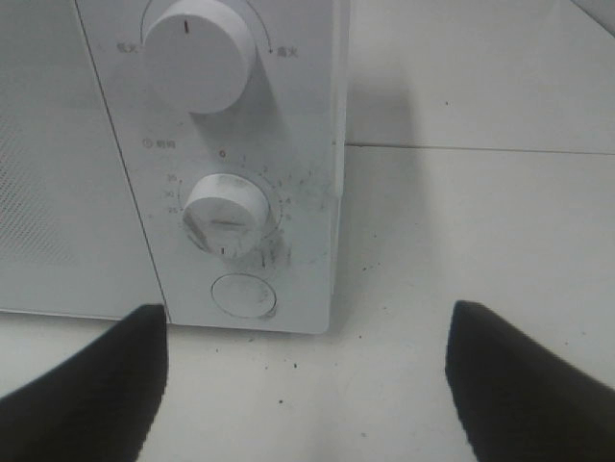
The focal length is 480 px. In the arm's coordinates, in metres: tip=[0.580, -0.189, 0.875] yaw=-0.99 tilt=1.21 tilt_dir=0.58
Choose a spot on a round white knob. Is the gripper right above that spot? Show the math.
Round white knob: pixel (226, 215)
Spot straight below the gripper: below the picture
Gap right in the picture ≈ -0.032 m
Gap up in the picture ≈ 0.086 m
Picture right, in the arm's axes = (cos(yaw), sin(yaw)) = (cos(-0.99), sin(-0.99)) = (0.549, -0.836)
Picture up, in the arm's axes = (-sin(yaw), cos(yaw)) = (0.836, 0.549)
Move = gap right × picture right + gap up × picture up = -0.032 × (0.549, -0.836) + 0.086 × (0.836, 0.549) = (0.054, 0.074) m
New position = tip + move = (0.580, -0.189) + (0.054, 0.074) = (0.634, -0.115) m
Length of the move = √(0.054² + 0.074²) = 0.092 m
Lined up (within 0.02 m)? 0.092 ≥ 0.02, so no
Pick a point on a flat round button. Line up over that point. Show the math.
Flat round button: pixel (242, 295)
Spot straight below the gripper: below the picture
Gap right in the picture ≈ -0.030 m
Gap up in the picture ≈ 0.098 m
Picture right, in the arm's axes = (cos(yaw), sin(yaw)) = (cos(-0.99), sin(-0.99)) = (0.549, -0.836)
Picture up, in the arm's axes = (-sin(yaw), cos(yaw)) = (0.836, 0.549)
Move = gap right × picture right + gap up × picture up = -0.030 × (0.549, -0.836) + 0.098 × (0.836, 0.549) = (0.065, 0.079) m
New position = tip + move = (0.580, -0.189) + (0.065, 0.079) = (0.645, -0.110) m
Length of the move = √(0.065² + 0.079²) = 0.102 m
Lined up before the move (within 0.02 m)? 0.102 ≥ 0.02, so no
